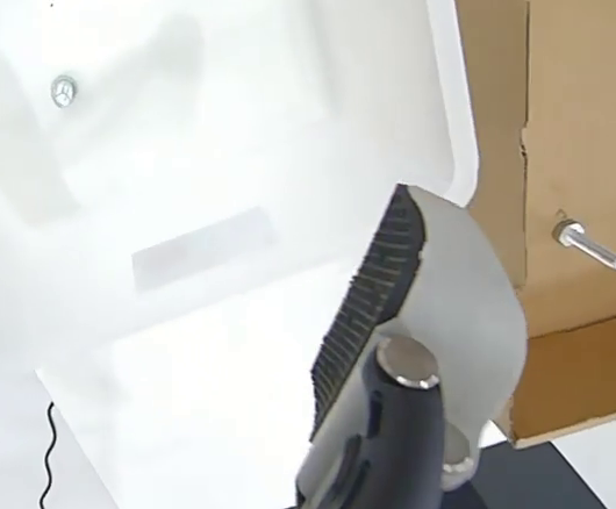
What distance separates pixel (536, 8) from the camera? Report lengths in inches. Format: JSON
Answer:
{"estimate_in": 11.7}
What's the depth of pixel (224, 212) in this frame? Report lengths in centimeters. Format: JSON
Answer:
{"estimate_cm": 30.1}
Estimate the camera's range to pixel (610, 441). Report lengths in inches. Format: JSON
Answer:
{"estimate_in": 73.4}
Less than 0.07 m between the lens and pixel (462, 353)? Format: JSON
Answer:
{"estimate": false}
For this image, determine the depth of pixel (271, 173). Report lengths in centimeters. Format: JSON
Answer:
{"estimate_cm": 29.9}
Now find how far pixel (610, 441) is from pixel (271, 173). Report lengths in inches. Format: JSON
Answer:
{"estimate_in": 73.3}
